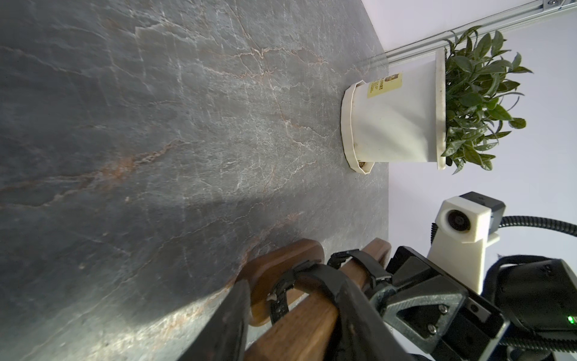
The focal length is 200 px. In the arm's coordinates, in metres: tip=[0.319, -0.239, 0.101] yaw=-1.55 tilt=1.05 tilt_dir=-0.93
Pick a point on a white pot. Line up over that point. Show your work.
White pot: at (393, 109)
Going straight down, the gripper lands at: (194, 259)
Gap right in the image ≈ 0.244 m
Gap up in the image ≈ 0.156 m
Image right, in the arm's axes = (cos(yaw), sin(yaw)) = (cos(-1.55), sin(-1.55)) = (0.021, -1.000)
Image up, in the arm's axes = (-sin(yaw), cos(yaw)) = (1.000, 0.021)
Move = gap right × image right + gap up × image up = 0.244 × (0.021, -1.000) + 0.156 × (1.000, 0.021) = (0.161, -0.241) m
Target = tip + move = (0.319, -0.239) + (0.161, -0.241) = (0.480, -0.480) m
Length of the move = √(0.161² + (-0.241)²) = 0.290 m
Already lined up (within 0.02 m)? 0.290 ≥ 0.02, so no
